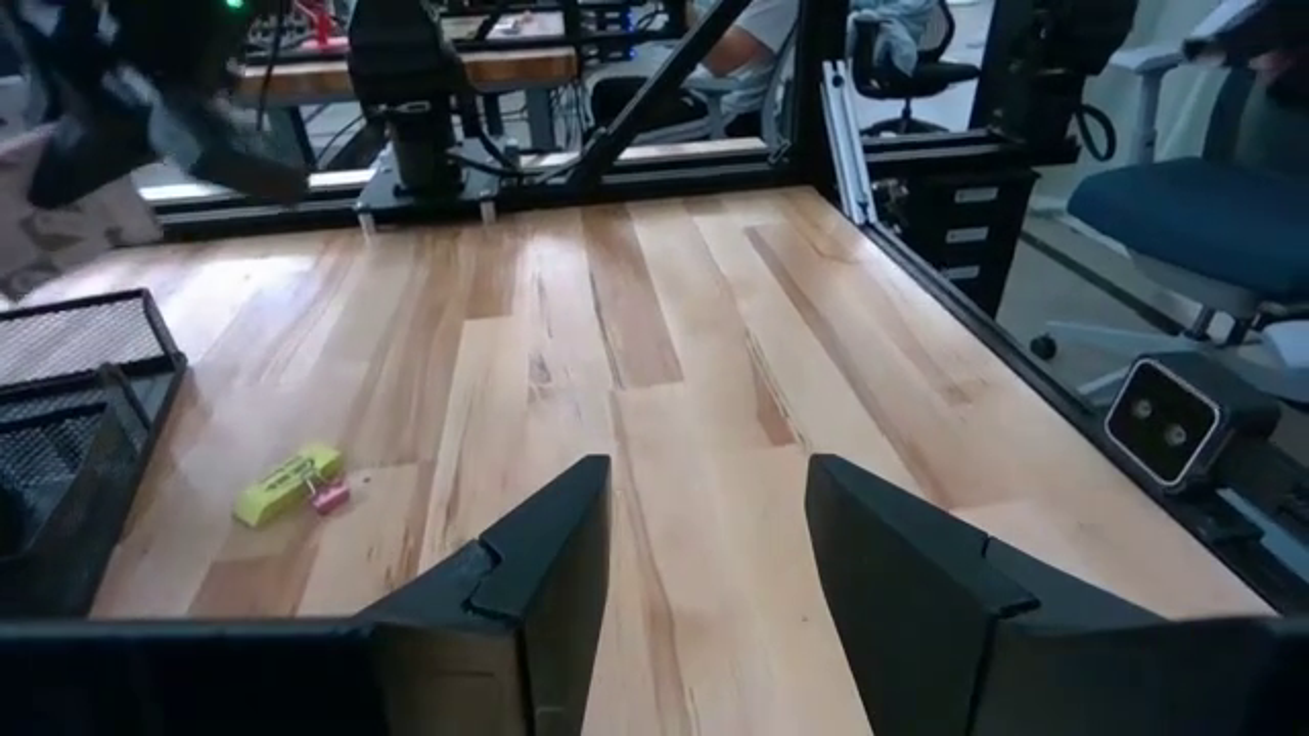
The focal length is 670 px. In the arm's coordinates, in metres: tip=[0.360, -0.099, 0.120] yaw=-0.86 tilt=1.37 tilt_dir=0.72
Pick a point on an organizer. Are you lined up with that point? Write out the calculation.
Organizer: pixel (56, 456)
Where the gripper would land, going straight down: below the image
Offset right in the image ≈ -0.303 m
Offset up in the image ≈ 0.163 m
Image right, in the arm's axes = (cos(yaw), sin(yaw)) = (cos(-0.86), sin(-0.86)) = (0.652, -0.758)
Image up, in the arm's axes = (-sin(yaw), cos(yaw)) = (0.758, 0.652)
Move = offset right × image right + offset up × image up = -0.303 × (0.652, -0.758) + 0.163 × (0.758, 0.652) = (-0.074, 0.336) m
New position = tip + move = (0.360, -0.099) + (-0.074, 0.336) = (0.286, 0.237) m
Distance to move = √((-0.074)² + 0.336²) = 0.344 m
Lined up (within 0.02 m)? 0.344 ≥ 0.02, so no
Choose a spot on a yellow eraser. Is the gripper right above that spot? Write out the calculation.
Yellow eraser: pixel (279, 491)
Where the gripper would land, going straight down: below the image
Offset right in the image ≈ -0.190 m
Offset up in the image ≈ 0.147 m
Image right, in the arm's axes = (cos(yaw), sin(yaw)) = (cos(-0.86), sin(-0.86)) = (0.652, -0.758)
Image up, in the arm's axes = (-sin(yaw), cos(yaw)) = (0.758, 0.652)
Move = offset right × image right + offset up × image up = -0.190 × (0.652, -0.758) + 0.147 × (0.758, 0.652) = (-0.012, 0.240) m
New position = tip + move = (0.360, -0.099) + (-0.012, 0.240) = (0.348, 0.141) m
Distance to move = √((-0.012)² + 0.240²) = 0.240 m
Lined up (within 0.02 m)? 0.240 ≥ 0.02, so no
